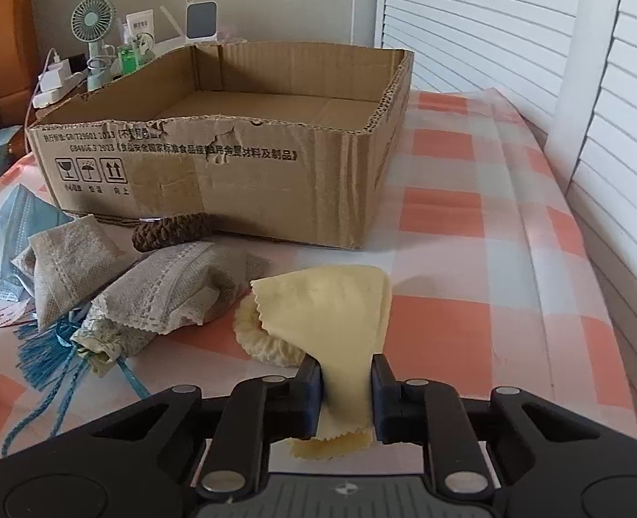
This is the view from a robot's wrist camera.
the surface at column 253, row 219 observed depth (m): 0.239
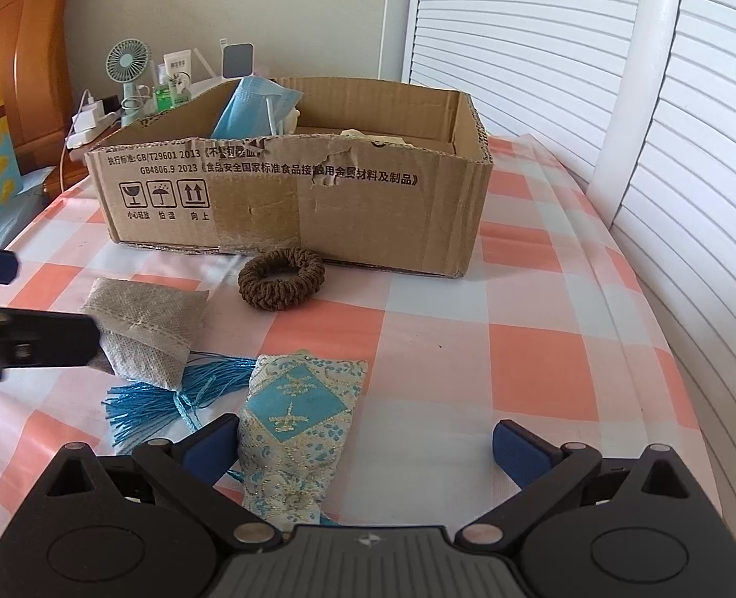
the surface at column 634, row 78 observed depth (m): 0.268
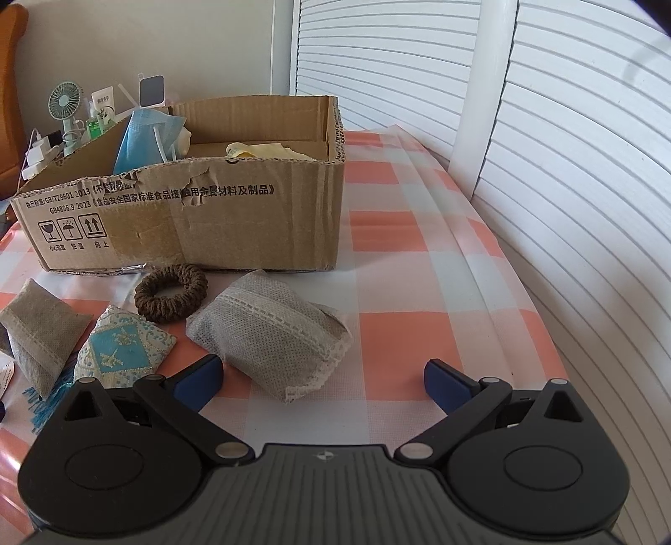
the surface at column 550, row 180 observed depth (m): 0.239
